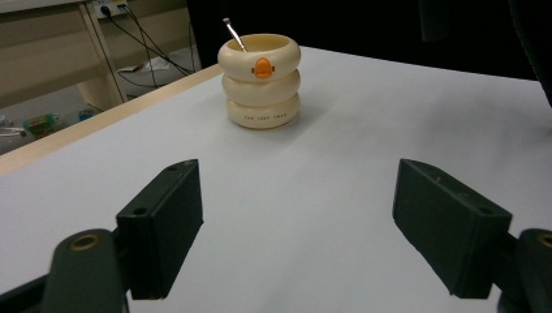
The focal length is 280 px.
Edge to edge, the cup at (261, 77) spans 10 cm.
